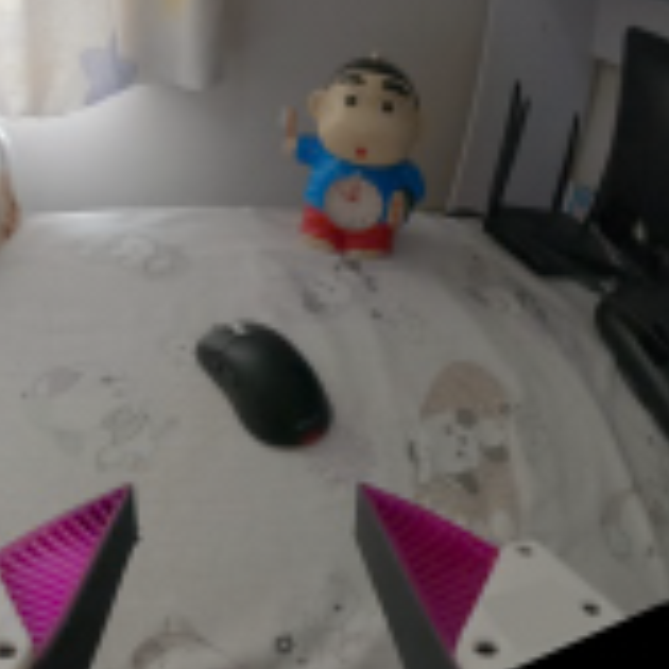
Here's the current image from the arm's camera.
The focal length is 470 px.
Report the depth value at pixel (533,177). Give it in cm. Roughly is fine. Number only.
89
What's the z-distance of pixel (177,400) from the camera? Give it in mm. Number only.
329
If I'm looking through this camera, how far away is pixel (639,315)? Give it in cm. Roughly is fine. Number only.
45
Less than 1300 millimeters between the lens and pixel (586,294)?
yes
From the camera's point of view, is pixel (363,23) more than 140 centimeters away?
no
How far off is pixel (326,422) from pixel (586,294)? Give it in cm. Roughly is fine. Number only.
46
